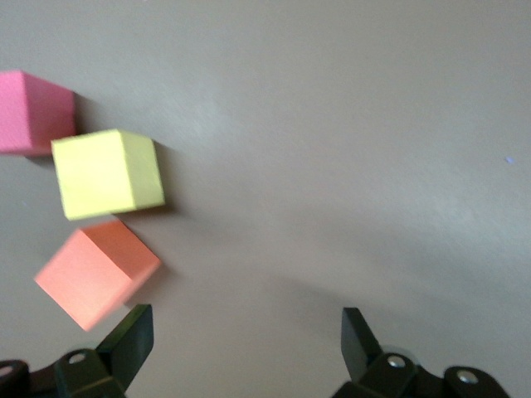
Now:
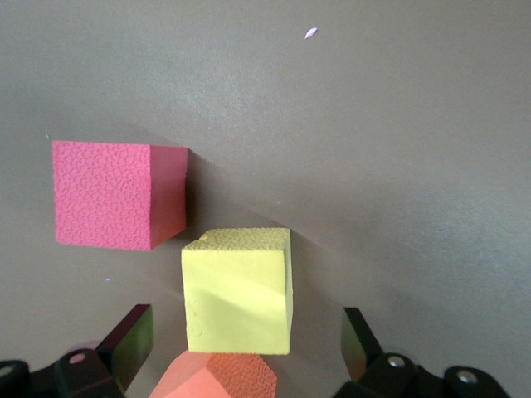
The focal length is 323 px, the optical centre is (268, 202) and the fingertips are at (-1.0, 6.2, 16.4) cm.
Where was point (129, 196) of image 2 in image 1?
[10, 109]
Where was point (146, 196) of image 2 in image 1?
[23, 107]
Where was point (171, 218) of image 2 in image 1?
[56, 134]
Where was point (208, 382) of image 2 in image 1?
[83, 240]
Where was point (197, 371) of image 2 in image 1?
[76, 234]
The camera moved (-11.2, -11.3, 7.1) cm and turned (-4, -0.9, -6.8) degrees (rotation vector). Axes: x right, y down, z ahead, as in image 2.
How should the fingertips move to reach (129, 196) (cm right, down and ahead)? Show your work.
Same point in image 1: (10, 109)
Lens distortion: small
Corrected for the turn = (10, 109) rotated by (4, 0.9, 6.8) degrees = (26, 55)
Shift in y = 55 − 196 = -141 px
Pixels from centre = 55 − 202 = -147 px
Depth = (focal length × move down − pixels from centre × move ahead) ÷ shift = (323 × (-11.3) − (-147) × 7.1) ÷ (-141) = (-3649.9 − (-1043.7)) ÷ (-141) = -2606.2 ÷ (-141) = 18.5 cm
Right of the camera = (x − centre x) × depth ÷ focal length = (129 − 268) × 18.5 ÷ 323 = -8.0 cm
Down from the camera = (y − centre y) × depth ÷ focal length = (196 − 202) × 18.5 ÷ 323 = -0.3 cm
From the fingertips = (right, down, depth) − fingertips = (-8.0, -0.3, 18.5) − (-1.0, 6.2, 16.4) = (-7.0, -6.5, 2.1) cm
Between the fingers? no
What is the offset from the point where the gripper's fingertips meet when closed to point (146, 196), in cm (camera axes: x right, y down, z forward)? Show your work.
Same point in image 1: (23, 107)
Lens distortion: small
Corrected for the turn = (23, 107) rotated by (4, 0.9, 6.8) degrees = (39, 54)
Shift in y = 54 − 196 = -142 px
Pixels from centre = 54 − 202 = -148 px
Depth = (focal length × move down − pixels from centre × move ahead) ÷ shift = (323 × (-11.3) − (-148) × 7.1) ÷ (-142) = (-3649.9 − (-1050.8)) ÷ (-142) = -2599.1 ÷ (-142) = 18.3 cm
Right of the camera = (x − centre x) × depth ÷ focal length = (146 − 268) × 18.3 ÷ 323 = -6.9 cm
Down from the camera = (y − centre y) × depth ÷ focal length = (196 − 202) × 18.3 ÷ 323 = -0.3 cm
From the fingertips = (right, down, depth) − fingertips = (-6.9, -0.3, 18.3) − (-1.0, 6.2, 16.4) = (-5.9, -6.5, 1.9) cm
Between the fingers? no
